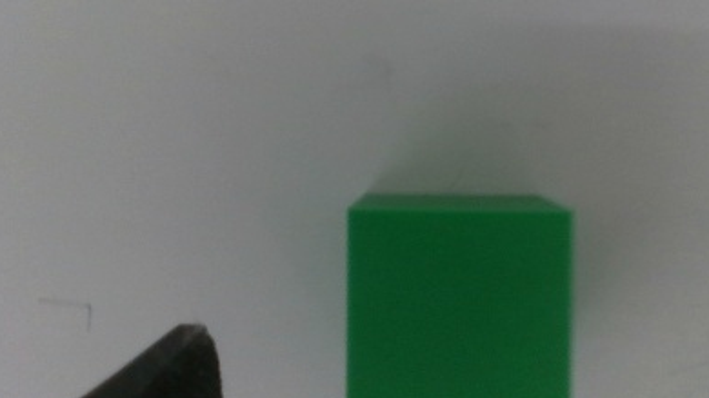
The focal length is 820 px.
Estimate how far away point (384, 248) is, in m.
0.181
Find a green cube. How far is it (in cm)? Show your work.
Pixel: (459, 258)
Endpoints: (347, 313), (569, 315)
Size in the image = sqrt((569 - 347)^2 + (315 - 313)^2) = 222 px
Real size: about 5.1 cm
Distance from the camera = focal length * real size / size in the image = 820 * 5.1 / 222 = 18.8 cm
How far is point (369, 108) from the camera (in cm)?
22.9
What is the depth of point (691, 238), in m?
0.232
